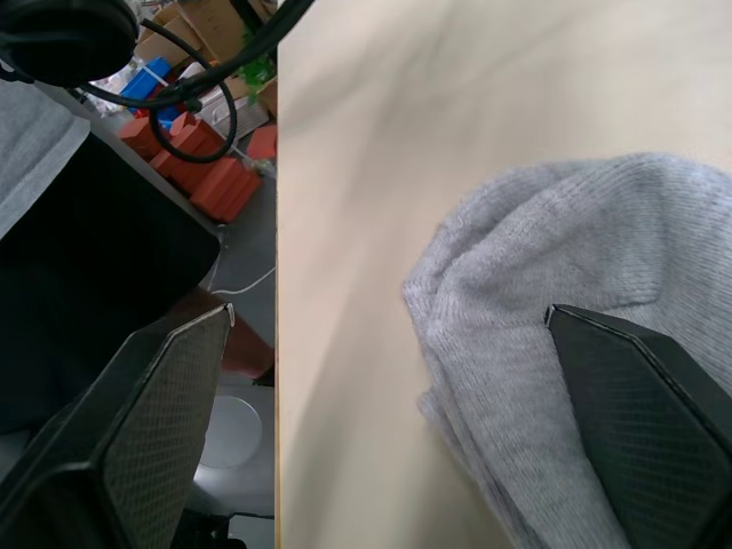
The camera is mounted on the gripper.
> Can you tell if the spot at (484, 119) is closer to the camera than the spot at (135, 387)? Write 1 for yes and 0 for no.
0
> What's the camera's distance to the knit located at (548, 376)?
0.095 m
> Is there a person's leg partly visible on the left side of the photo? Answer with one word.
Yes
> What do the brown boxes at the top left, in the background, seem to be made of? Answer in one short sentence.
They seem to be made of cardboard.
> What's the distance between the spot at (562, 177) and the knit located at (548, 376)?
0.048 m
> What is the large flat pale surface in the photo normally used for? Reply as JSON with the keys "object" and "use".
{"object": "table", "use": "holding things or working on"}
